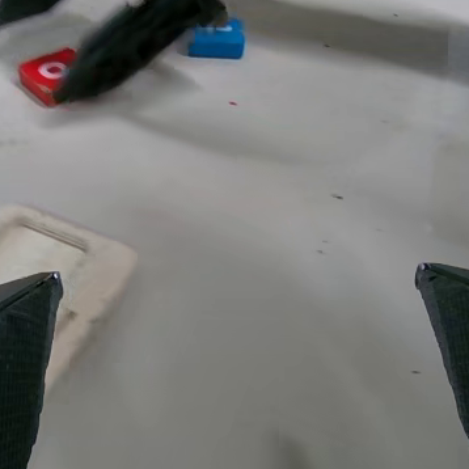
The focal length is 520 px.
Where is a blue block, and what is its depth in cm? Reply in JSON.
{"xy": [223, 42], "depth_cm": 27.1}
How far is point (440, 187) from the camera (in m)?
0.22
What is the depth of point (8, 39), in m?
0.28
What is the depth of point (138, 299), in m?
0.17
